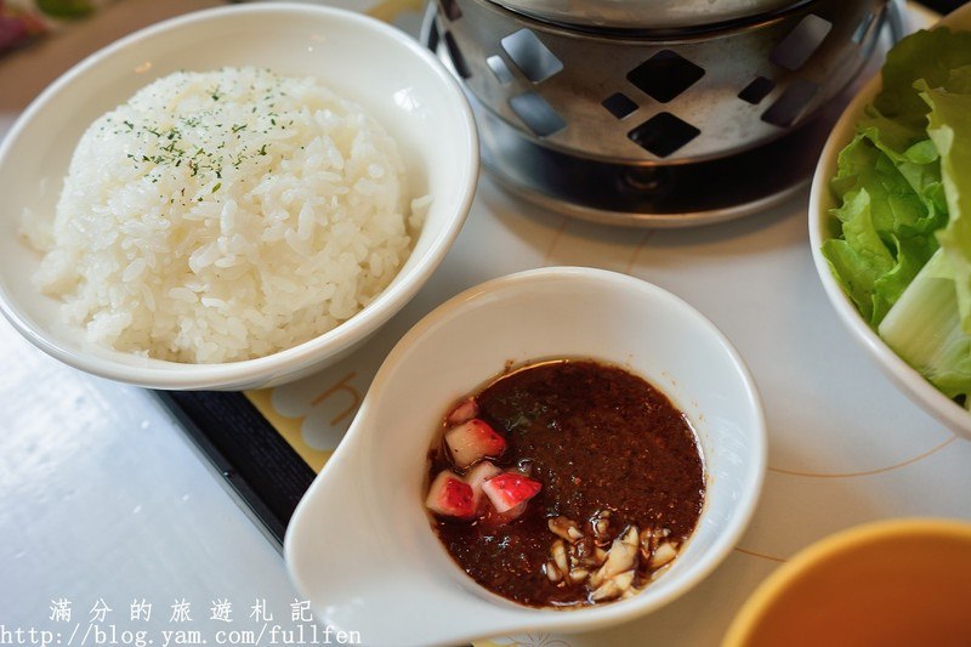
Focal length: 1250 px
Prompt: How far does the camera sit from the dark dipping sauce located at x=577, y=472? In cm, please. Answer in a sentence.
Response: The camera sees the dark dipping sauce located at x=577, y=472 at a depth of 33.0 centimeters.

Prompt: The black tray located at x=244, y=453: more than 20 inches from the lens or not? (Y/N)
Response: N

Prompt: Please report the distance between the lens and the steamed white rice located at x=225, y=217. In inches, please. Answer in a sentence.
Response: The steamed white rice located at x=225, y=217 sits 13.4 inches from the camera.

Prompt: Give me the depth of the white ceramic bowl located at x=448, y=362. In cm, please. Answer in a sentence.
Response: Relative to the camera, the white ceramic bowl located at x=448, y=362 sits at a depth of 34.3 centimeters.

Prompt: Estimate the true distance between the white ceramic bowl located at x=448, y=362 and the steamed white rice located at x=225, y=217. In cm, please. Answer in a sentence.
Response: The actual distance between the white ceramic bowl located at x=448, y=362 and the steamed white rice located at x=225, y=217 is close to 7.2 centimeters.

